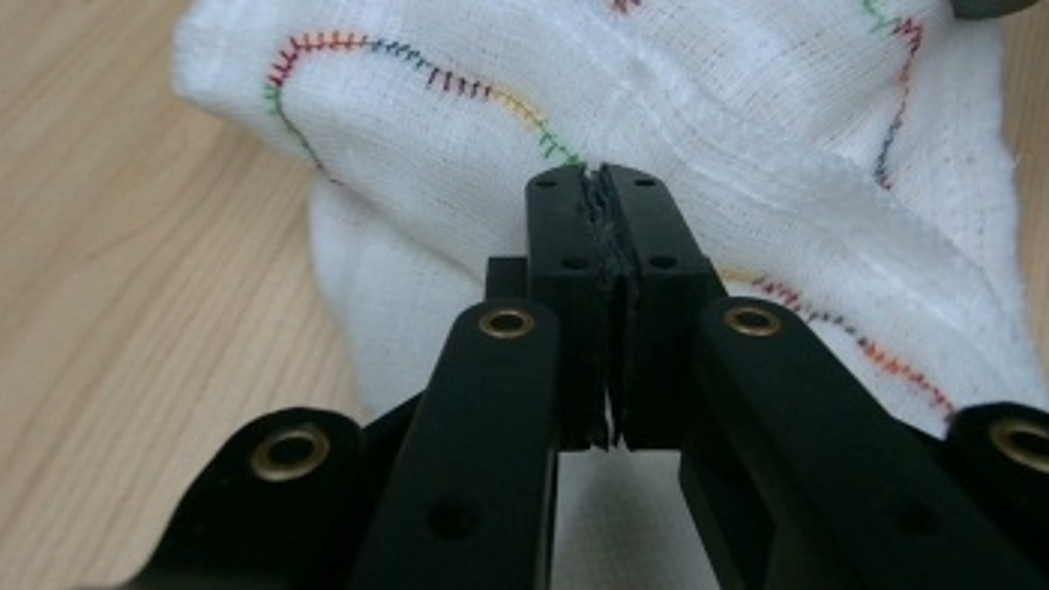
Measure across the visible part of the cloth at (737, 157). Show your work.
Real size ≈ 14.0 cm
Endpoints: (298, 157), (1005, 157)
Apparent size = 1005 - 298 = 707 px
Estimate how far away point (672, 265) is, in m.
0.08
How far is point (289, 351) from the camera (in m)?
0.14
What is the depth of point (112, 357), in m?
0.15
